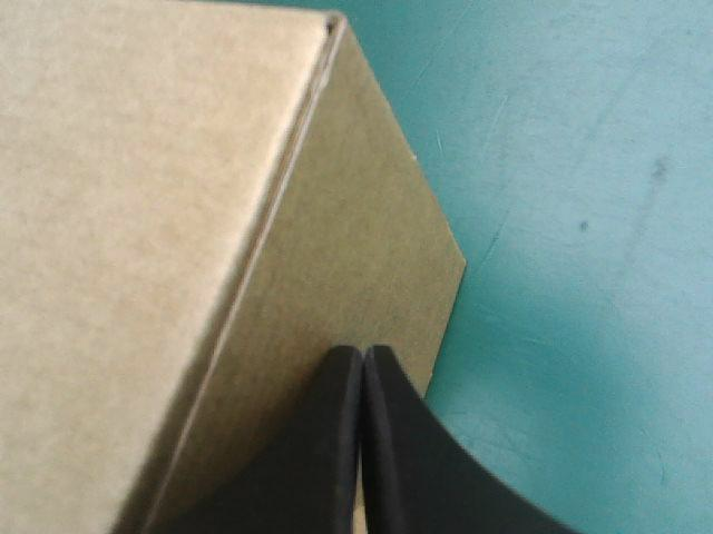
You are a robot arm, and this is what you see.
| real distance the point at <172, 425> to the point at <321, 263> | 41 mm |
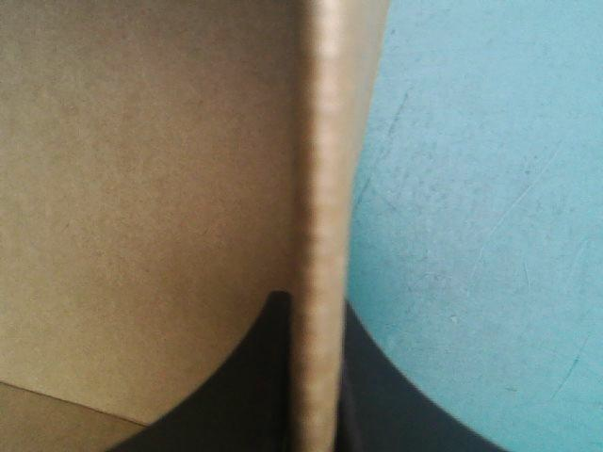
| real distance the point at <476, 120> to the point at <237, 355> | 228 mm |
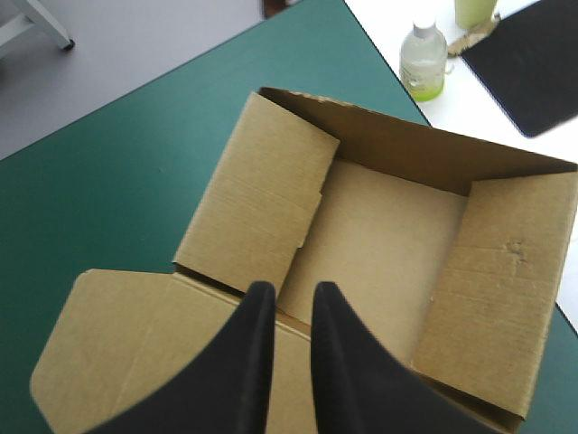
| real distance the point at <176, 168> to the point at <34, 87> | 612 mm |
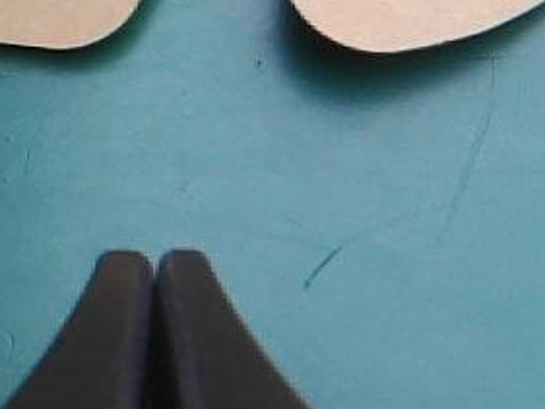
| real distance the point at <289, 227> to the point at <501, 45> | 66 mm |
